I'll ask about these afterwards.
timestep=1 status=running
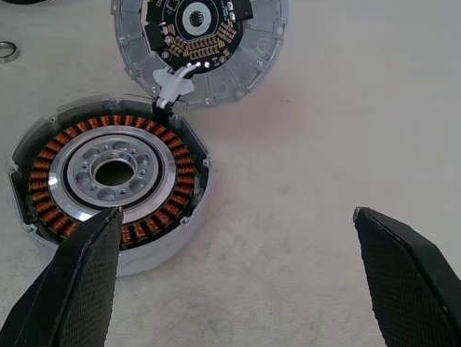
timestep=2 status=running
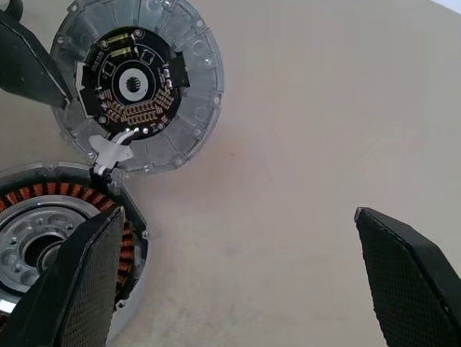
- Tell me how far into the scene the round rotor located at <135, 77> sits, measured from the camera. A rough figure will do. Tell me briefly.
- Approximately 16 cm.
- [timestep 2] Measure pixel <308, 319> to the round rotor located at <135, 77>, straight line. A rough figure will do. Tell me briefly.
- Close to 14 cm.
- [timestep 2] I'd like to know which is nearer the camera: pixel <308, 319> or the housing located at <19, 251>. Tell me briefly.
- The housing located at <19, 251>, I think.
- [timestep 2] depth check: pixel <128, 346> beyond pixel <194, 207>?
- Nope
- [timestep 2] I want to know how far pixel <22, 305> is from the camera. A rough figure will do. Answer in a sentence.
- It's roughly 6 cm from the lens.
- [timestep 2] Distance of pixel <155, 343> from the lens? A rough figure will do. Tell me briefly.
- Close to 15 cm.
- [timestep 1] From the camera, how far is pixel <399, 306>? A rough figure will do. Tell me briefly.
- Approximately 8 cm.
